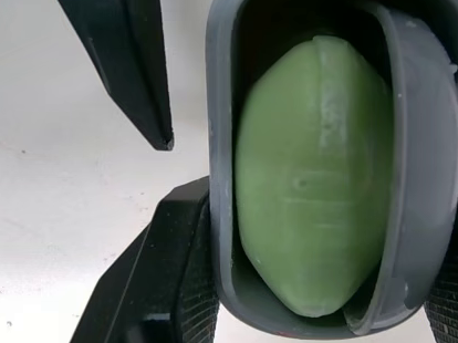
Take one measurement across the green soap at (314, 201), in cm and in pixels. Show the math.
True size ≈ 4.3 cm
Edge pixels: (314, 37), (314, 316)
Apparent size = 316 − 37 = 279 px
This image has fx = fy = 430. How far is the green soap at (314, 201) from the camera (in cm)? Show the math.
Distance from the camera = focal length × true size / apparent size = 430 × 4.3 / 279 = 6.6 cm
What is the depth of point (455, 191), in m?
0.06
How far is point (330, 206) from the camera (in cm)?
6.1
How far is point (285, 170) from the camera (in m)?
0.06
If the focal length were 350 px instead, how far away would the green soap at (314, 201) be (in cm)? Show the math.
Distance from the camera = focal length × true size / apparent size = 350 × 4.3 / 279 = 5.4 cm
